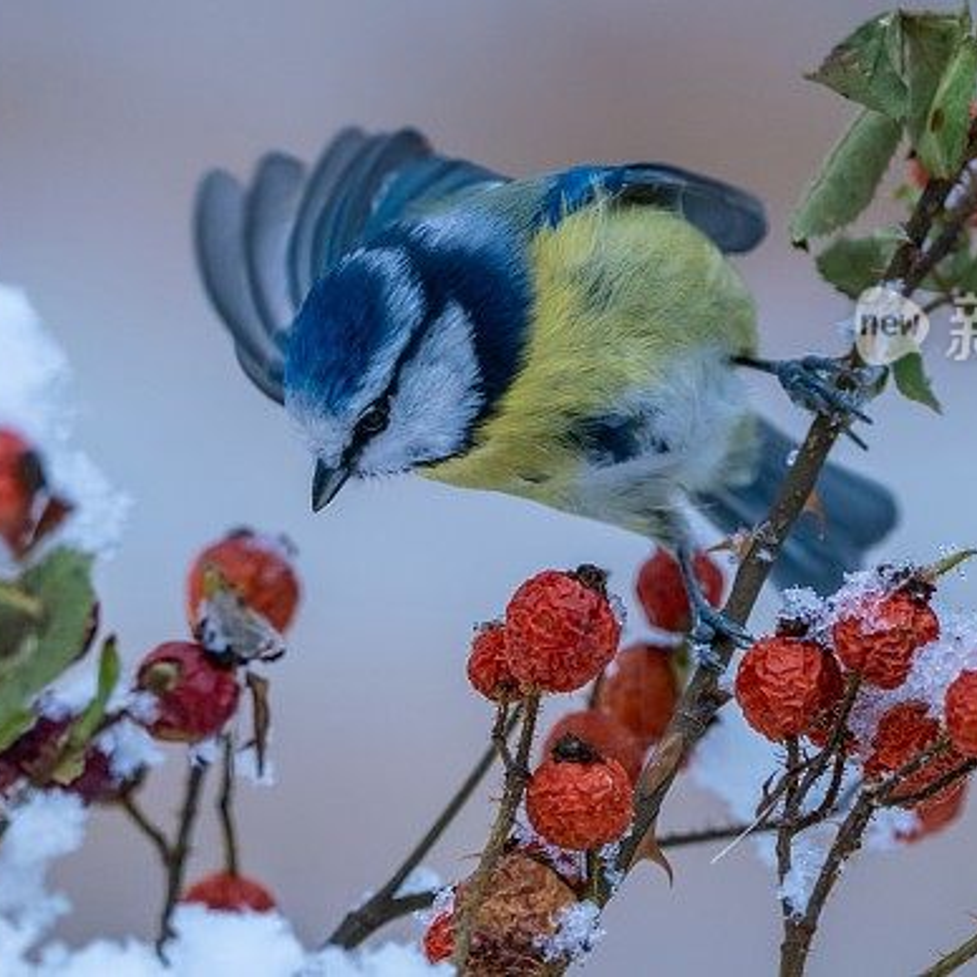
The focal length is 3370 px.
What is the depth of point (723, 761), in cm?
39.4
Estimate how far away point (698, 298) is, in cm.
55.8
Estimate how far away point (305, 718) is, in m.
0.78
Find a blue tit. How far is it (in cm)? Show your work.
Location: (522, 338)
Opposite edges: (200, 212), (895, 509)
Span in the image = √((895 - 200)² + (509 - 212)²) = 756 px
Real span ≈ 12.3 cm
Distance from the camera = focal length · real span / span in the image = 3370 · 12.3 / 756 = 54.8 cm
